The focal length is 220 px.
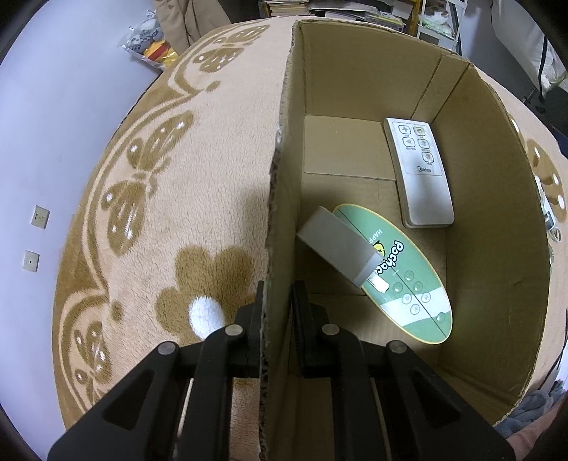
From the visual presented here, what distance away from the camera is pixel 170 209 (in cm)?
19.5

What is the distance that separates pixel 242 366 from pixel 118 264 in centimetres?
21.3

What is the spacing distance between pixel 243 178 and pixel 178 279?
0.11 meters

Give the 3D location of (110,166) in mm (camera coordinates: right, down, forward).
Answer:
(-253, -97, 243)

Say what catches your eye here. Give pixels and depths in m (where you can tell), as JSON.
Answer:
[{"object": "cardboard box", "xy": [497, 199]}, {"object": "green oval remote", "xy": [408, 284], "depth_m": 0.145}, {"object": "beige carpet", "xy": [185, 170], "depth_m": 0.204}, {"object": "grey rectangular block", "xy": [337, 245], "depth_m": 0.122}, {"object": "white remote", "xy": [419, 174], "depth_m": 0.157}]

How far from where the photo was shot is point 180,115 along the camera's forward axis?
0.24m

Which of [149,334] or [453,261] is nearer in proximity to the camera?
[453,261]

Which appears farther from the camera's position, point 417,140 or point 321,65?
point 417,140

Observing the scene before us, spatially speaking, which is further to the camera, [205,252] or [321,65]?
[205,252]

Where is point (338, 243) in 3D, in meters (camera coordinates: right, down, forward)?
(0.033, 0.007, 0.122)

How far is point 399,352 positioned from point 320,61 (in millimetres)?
184

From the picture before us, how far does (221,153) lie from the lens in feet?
0.66

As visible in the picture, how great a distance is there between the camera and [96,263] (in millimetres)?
204

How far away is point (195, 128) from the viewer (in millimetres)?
220

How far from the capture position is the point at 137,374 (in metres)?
0.05

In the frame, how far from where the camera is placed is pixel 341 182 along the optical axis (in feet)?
0.58

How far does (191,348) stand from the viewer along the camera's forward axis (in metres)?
0.07

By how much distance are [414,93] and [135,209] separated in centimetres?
30.5
